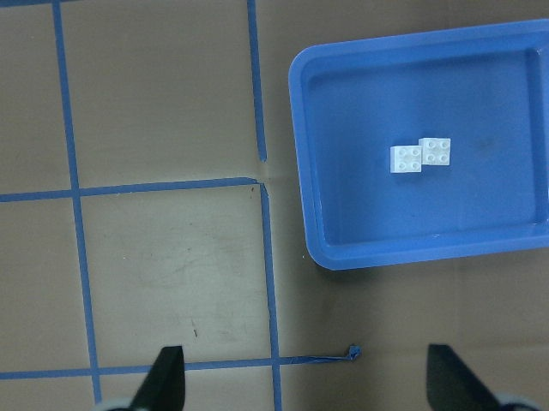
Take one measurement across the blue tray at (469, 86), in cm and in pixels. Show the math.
True span ≈ 26.3 cm
Edge pixels: (416, 34), (441, 258)
Span in pixels = √((441 − 416)² + (258 − 34)²) = 225 px
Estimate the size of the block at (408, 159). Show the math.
True span ≈ 3.6 cm
Edge pixels: (390, 159), (421, 159)
Span in pixels = 421 − 390 = 31 px
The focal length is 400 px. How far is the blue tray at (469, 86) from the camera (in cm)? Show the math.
Distance from the camera = focal length × true span / span in pixels = 400 × 26.3 / 225 = 46.8 cm
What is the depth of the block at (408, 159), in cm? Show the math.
Distance from the camera = focal length × true span / span in pixels = 400 × 3.6 / 31 = 46.5 cm
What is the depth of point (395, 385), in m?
0.524
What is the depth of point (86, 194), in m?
0.508
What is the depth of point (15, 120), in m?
0.502
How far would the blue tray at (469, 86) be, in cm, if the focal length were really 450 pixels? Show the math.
Distance from the camera = focal length × true span / span in pixels = 450 × 26.3 / 225 = 52.6 cm
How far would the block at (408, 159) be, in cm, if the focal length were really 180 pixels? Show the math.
Distance from the camera = focal length × true span / span in pixels = 180 × 3.6 / 31 = 20.9 cm
